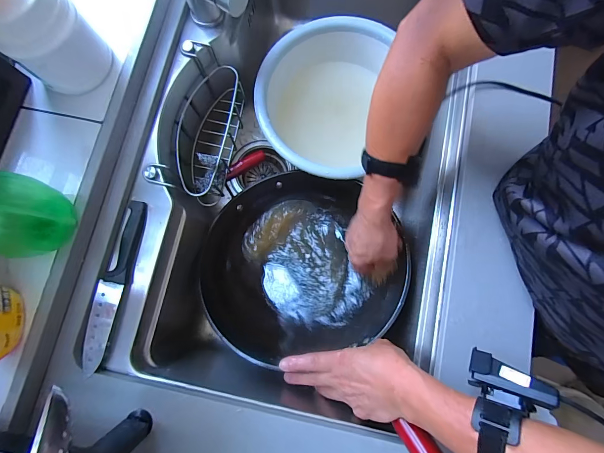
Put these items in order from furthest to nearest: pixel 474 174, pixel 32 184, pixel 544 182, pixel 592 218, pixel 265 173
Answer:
pixel 265 173 > pixel 474 174 > pixel 32 184 > pixel 544 182 > pixel 592 218

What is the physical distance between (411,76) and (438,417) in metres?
0.34

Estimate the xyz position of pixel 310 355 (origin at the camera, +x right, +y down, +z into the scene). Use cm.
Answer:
(1.2, 17.6, 41.6)

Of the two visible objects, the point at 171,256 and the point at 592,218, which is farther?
the point at 171,256

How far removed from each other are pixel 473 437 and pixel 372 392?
11.4 cm

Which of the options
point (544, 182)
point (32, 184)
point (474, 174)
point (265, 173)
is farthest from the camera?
point (265, 173)

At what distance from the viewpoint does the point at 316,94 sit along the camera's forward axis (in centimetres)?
67.1

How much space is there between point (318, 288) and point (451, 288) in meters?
0.23

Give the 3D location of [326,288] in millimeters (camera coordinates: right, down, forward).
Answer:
(46, 114, 563)

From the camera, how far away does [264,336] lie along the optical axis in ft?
1.70

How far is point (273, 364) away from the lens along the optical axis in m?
0.44

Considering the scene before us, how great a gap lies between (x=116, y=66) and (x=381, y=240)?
449mm

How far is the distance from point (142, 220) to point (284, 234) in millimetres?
270

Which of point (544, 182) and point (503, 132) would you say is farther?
point (503, 132)

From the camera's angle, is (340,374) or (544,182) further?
(340,374)

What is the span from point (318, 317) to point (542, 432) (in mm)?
329

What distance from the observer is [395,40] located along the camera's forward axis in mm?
314

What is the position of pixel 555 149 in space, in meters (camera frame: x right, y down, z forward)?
(0.219, -0.066, 0.263)

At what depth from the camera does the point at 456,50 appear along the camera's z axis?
0.28 meters

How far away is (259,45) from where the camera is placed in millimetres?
730

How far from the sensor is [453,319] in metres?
0.39

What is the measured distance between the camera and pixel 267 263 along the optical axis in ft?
1.97

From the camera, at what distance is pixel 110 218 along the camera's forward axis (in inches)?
16.83
